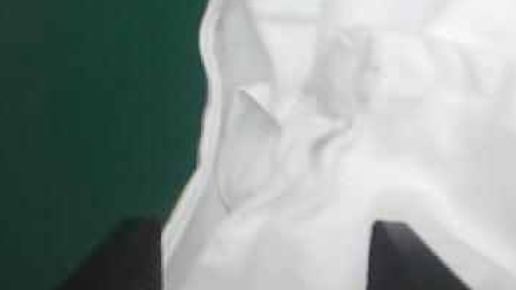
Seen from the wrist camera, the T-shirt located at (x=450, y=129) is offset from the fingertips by 64 millimeters to the right.
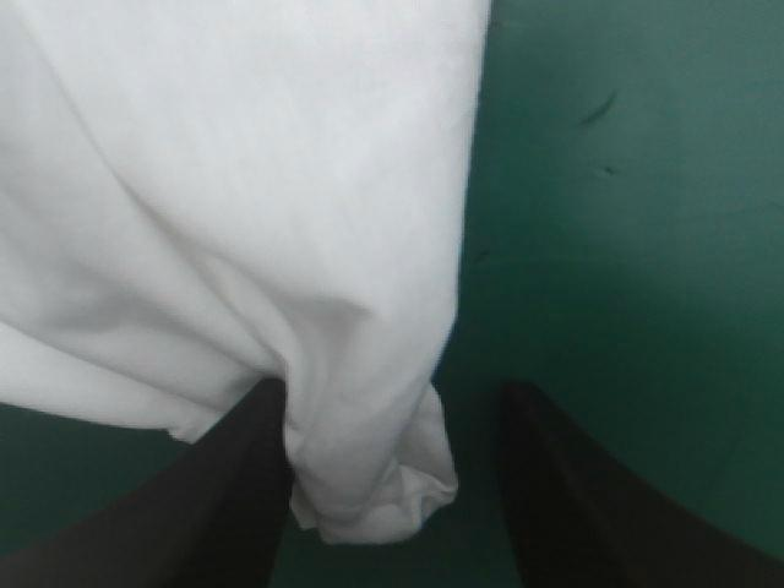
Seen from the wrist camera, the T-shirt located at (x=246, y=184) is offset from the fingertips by 24 millimeters to the left.
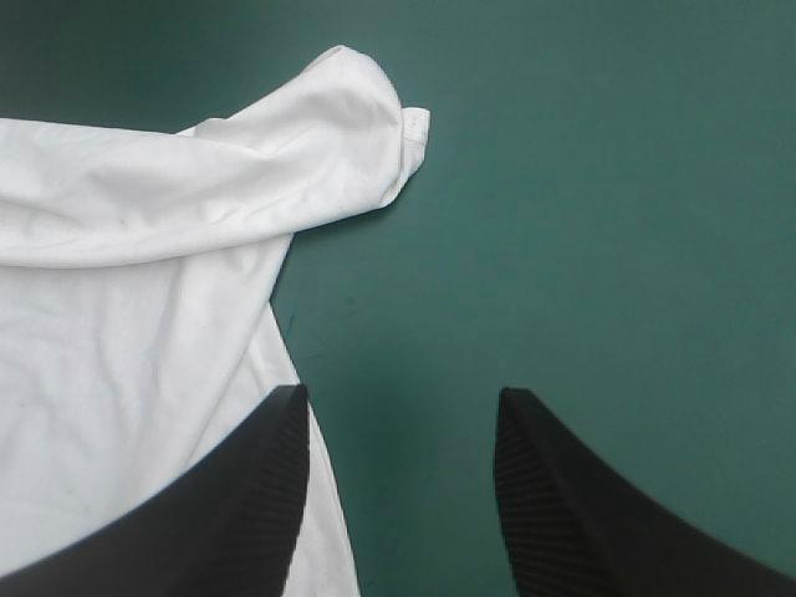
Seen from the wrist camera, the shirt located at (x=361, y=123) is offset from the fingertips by 24 millimeters to the left.
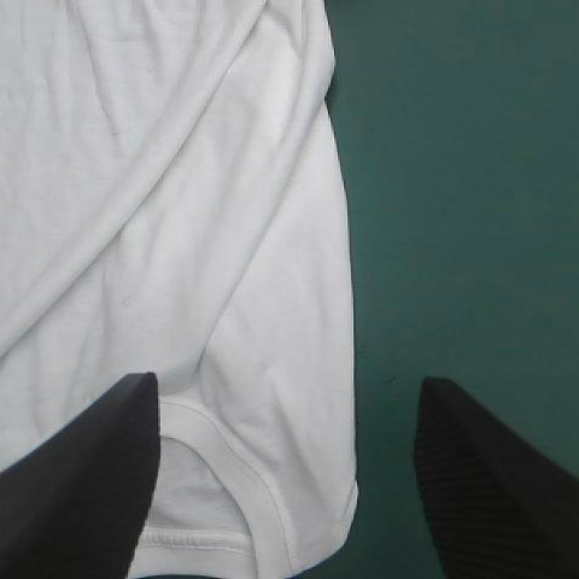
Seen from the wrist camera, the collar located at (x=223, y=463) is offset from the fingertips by 35 millimeters to the left.
